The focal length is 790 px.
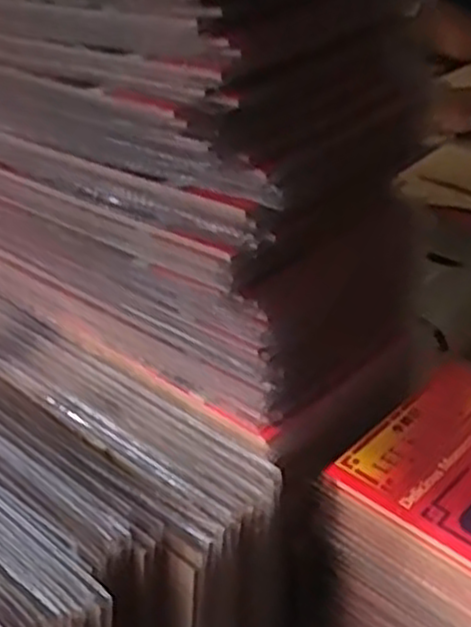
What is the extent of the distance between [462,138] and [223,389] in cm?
58.1

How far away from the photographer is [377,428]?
1.273 feet

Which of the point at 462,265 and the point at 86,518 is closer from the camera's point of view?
the point at 86,518

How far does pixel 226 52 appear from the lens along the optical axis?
27.4 centimetres

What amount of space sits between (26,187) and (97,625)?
0.209 m

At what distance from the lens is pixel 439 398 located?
0.402m

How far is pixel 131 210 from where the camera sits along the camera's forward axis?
1.149 feet

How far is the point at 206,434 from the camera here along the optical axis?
36.7 cm

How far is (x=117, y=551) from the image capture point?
1.035ft

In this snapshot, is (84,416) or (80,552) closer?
(80,552)

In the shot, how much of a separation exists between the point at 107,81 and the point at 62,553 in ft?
0.610

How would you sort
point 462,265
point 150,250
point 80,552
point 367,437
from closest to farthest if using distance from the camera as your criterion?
1. point 80,552
2. point 150,250
3. point 367,437
4. point 462,265

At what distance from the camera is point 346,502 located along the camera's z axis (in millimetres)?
362

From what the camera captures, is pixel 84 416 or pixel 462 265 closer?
pixel 84 416

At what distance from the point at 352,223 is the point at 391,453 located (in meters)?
0.113

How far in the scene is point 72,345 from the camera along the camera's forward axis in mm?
442

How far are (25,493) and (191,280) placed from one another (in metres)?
0.121

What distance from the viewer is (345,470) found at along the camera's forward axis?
14.47 inches

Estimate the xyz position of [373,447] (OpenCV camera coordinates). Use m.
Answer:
(0.068, 0.066, 0.379)

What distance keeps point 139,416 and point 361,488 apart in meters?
0.114

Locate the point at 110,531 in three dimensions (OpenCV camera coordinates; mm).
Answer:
(-51, 89, 319)

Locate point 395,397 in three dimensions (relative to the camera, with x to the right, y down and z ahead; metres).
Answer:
(0.082, 0.043, 0.398)

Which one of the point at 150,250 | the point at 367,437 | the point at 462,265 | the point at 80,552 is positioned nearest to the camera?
the point at 80,552
